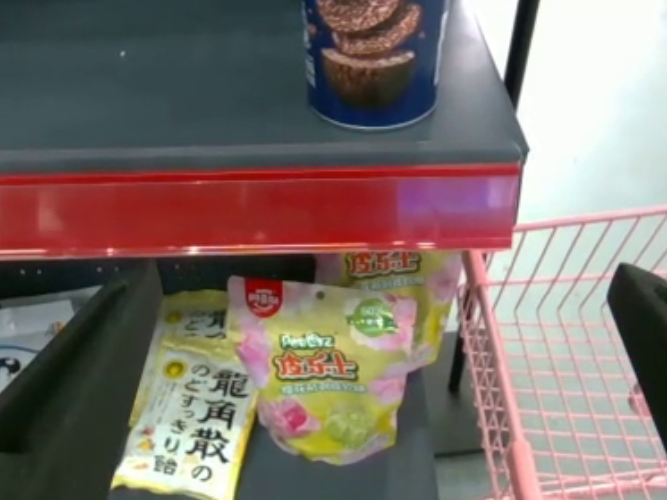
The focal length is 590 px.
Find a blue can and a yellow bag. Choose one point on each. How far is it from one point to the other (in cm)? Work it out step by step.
Blue can: at (372, 18), depth ≈ 24.1 cm
Yellow bag: at (322, 338), depth ≈ 53.6 cm
Offset across the image ≈ 15.4 cm
Depth offset = 53.6 - 24.1 = 29.5 cm
Total distance = √(offset across the image² + depth offset²) = √(15.4² + 29.5²) = 33.3 cm
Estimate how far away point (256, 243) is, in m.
0.275
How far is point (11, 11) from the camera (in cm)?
39.5
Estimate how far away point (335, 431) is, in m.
0.603
